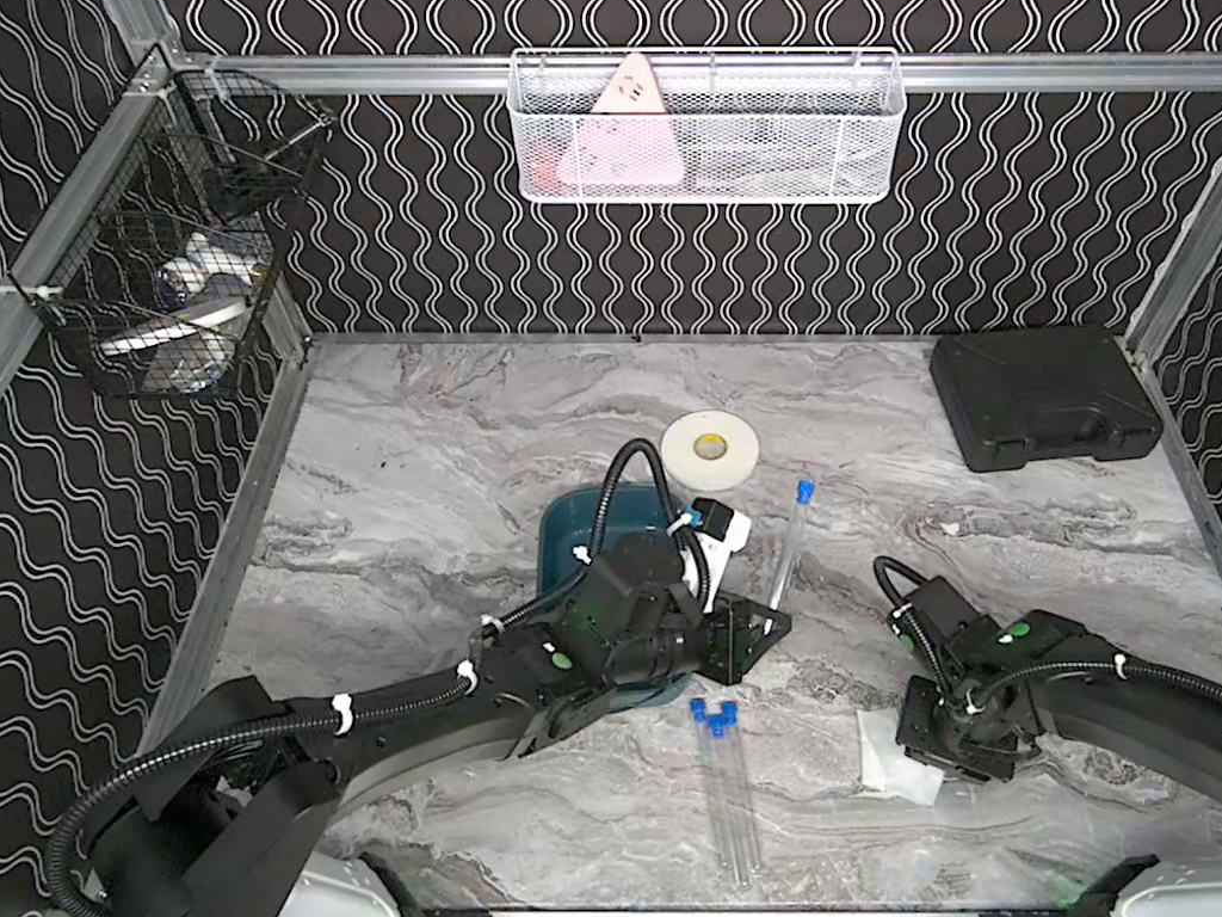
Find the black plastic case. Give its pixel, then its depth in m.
(1016, 395), 1.110 m
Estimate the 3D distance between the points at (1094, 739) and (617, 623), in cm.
33.0
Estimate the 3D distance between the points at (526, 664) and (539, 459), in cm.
50.7
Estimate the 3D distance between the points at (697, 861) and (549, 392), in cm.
60.3
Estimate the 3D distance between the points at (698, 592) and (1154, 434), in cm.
66.9
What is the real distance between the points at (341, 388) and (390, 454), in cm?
14.3
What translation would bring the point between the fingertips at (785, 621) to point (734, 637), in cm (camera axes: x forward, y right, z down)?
-9.4, -5.3, -0.7
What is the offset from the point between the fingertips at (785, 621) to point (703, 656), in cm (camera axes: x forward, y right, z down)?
-8.2, -7.7, 1.1
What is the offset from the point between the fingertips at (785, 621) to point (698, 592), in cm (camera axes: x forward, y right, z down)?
-10.2, -8.2, -4.4
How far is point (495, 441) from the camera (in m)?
1.128
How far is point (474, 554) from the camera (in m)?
1.023
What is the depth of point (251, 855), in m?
0.429
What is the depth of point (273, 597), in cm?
98.5
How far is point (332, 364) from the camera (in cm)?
121.8
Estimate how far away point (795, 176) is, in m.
0.916
